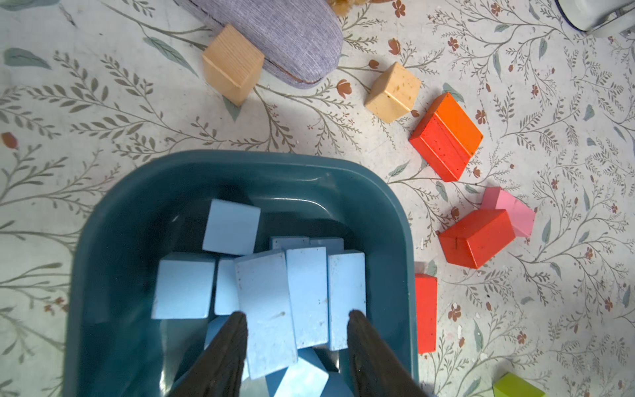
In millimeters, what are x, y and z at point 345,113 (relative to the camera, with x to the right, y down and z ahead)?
(37, -66, 190)

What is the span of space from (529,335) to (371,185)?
0.892 feet

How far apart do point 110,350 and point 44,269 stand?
69 millimetres

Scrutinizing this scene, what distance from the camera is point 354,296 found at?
0.153 meters

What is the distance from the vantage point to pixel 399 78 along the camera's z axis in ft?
0.574

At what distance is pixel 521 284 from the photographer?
0.238m

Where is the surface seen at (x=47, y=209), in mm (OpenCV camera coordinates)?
(-152, 7, 132)

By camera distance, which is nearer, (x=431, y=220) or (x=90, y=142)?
(x=90, y=142)

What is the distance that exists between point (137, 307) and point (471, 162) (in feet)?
0.990

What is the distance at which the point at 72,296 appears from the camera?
8.8 cm

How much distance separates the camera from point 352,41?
19.6 centimetres

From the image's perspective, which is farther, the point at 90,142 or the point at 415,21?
the point at 415,21

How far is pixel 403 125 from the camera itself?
206 millimetres

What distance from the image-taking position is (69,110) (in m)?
0.138

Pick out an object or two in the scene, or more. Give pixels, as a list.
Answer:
- teal tray (239, 158)

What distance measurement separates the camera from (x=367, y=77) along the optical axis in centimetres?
19.8

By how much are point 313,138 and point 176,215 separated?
113 mm

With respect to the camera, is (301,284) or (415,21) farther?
(415,21)
